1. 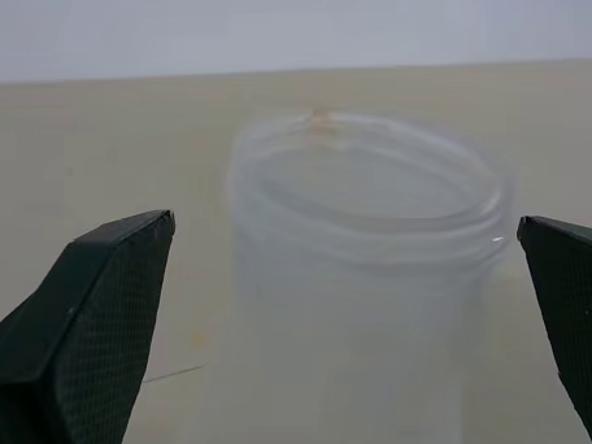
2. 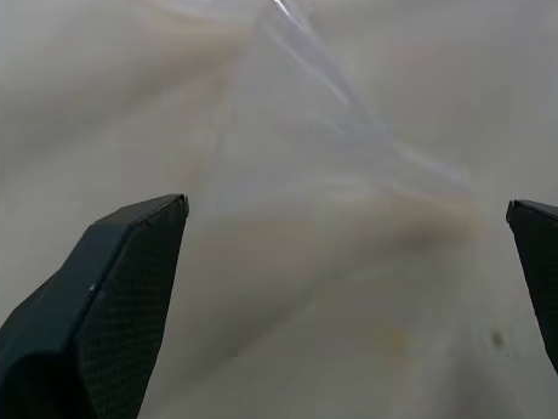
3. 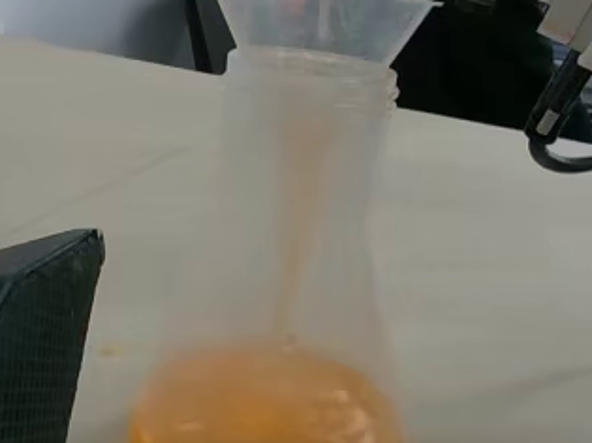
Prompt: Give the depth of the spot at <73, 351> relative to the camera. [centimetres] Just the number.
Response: 9.0

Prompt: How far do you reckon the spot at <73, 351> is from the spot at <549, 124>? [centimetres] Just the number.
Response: 17.5

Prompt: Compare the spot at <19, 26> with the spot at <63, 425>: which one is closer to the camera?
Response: spot at <63, 425>

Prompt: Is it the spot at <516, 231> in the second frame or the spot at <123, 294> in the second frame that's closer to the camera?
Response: spot at <123, 294> in the second frame

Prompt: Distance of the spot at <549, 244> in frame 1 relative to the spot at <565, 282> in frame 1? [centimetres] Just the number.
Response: 0.8

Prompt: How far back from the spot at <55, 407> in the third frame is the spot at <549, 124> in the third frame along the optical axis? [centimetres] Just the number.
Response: 14.2

